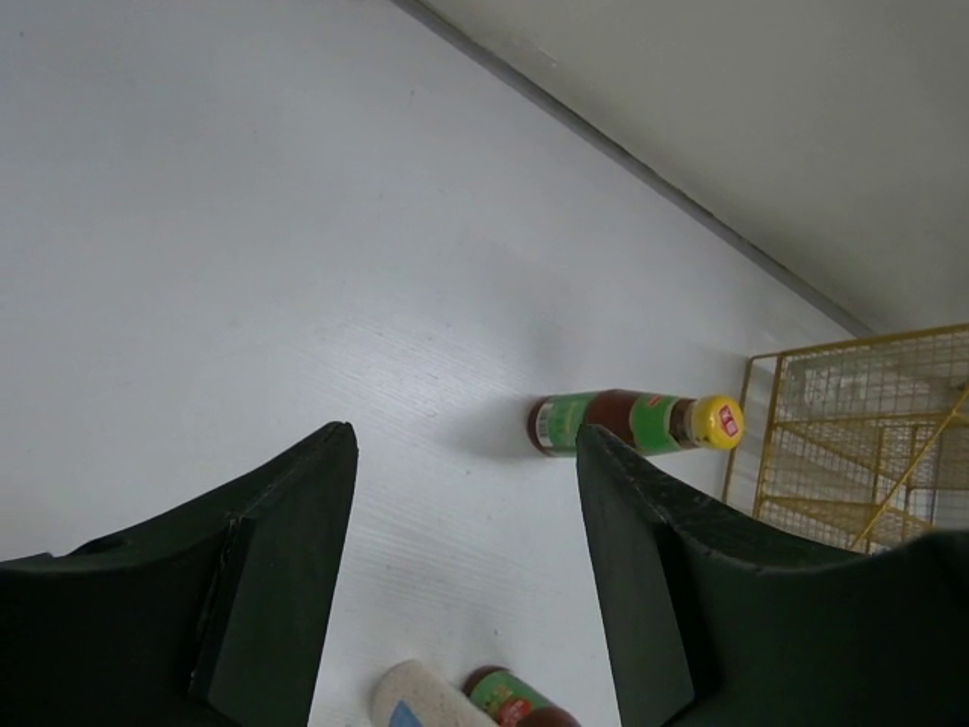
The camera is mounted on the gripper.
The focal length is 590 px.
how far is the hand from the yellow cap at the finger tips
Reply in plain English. Approximately 0.239 m.
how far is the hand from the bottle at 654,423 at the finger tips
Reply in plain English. Approximately 0.253 m.
